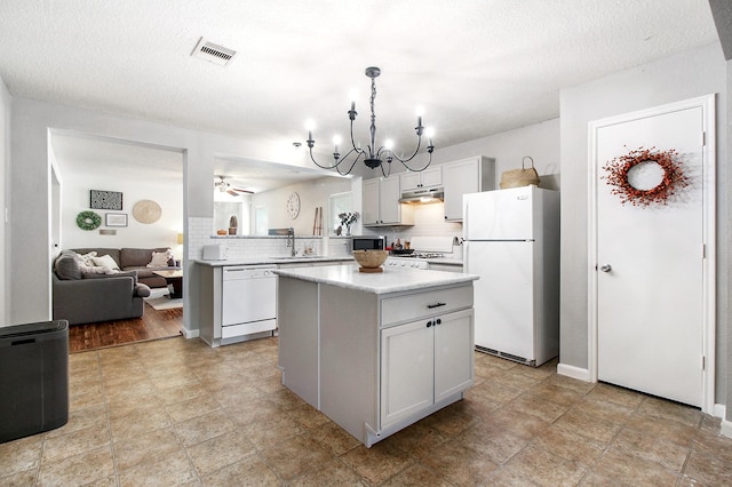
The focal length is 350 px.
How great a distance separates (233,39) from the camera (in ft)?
7.32

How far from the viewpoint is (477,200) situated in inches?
136

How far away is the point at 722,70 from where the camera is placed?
7.32ft

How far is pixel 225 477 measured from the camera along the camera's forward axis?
5.36 feet

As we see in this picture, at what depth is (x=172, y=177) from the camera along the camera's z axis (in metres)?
7.30

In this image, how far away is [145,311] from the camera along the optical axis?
5.38 meters

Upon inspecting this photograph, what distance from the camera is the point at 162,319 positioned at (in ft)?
16.0

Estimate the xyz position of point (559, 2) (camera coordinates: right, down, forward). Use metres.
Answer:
(1.05, -1.31, 1.90)

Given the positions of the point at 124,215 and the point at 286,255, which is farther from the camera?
the point at 124,215

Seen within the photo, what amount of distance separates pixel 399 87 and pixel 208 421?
2813 millimetres

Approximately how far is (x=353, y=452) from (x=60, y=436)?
1.69m

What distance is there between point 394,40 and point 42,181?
339 centimetres

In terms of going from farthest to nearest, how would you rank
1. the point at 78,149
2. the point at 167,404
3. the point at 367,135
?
1. the point at 78,149
2. the point at 367,135
3. the point at 167,404

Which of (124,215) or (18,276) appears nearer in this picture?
(18,276)

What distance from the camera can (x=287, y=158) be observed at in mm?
4730

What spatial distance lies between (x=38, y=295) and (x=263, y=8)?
10.7ft

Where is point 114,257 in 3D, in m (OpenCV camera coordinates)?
(-5.43, 0.31, 7.54)

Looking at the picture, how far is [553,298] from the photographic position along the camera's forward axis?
10.8 feet

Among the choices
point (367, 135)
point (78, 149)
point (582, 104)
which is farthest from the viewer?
point (78, 149)

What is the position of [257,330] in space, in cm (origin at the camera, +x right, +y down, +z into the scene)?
(-121, 98, 390)

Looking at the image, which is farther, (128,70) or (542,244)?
(542,244)

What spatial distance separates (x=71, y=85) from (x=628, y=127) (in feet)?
14.5

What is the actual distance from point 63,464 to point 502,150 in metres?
4.50
